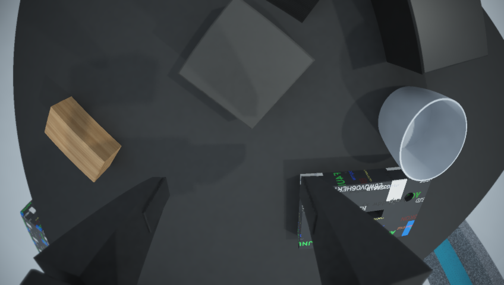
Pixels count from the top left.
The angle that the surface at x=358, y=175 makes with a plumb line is 0°.
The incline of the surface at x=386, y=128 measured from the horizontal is 84°.
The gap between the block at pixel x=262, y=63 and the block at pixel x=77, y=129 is 9.5 centimetres.
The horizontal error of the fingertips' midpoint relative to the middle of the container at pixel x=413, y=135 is 12.3 centimetres.
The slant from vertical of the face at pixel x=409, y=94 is 6°.
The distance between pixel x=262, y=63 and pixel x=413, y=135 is 13.1 centimetres.
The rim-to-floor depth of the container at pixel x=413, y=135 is 3.8 centimetres.
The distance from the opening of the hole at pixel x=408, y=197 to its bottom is 0.5 centimetres.
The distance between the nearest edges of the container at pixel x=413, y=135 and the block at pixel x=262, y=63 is 6.2 centimetres.
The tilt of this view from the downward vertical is 27°.
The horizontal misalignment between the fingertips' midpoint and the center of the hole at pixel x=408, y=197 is 14.6 centimetres.
